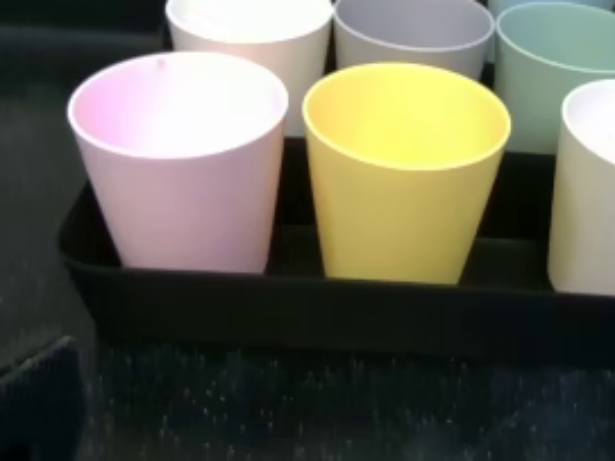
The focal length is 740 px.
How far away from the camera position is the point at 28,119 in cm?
44.3

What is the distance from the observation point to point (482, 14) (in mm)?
372

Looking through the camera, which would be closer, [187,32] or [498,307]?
[498,307]

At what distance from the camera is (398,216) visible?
26.5 cm

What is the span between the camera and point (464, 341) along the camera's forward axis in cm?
28.7

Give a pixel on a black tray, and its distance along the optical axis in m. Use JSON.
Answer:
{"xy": [409, 328], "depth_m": 0.283}

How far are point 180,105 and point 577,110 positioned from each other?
0.166 m

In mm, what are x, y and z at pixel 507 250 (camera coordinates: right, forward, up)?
(97, 349, -10)

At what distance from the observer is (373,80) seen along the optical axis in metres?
0.306

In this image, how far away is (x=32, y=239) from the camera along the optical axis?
1.177 ft

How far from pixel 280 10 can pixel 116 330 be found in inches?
7.19

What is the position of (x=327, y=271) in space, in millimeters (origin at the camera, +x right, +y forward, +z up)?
(10, 312, -17)

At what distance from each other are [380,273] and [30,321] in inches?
5.70

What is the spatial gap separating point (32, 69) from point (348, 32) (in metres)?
0.246

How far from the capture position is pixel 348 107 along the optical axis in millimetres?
309

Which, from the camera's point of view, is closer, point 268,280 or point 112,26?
point 268,280

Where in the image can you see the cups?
[398,162]

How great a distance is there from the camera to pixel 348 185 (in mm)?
265

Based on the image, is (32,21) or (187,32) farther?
(32,21)
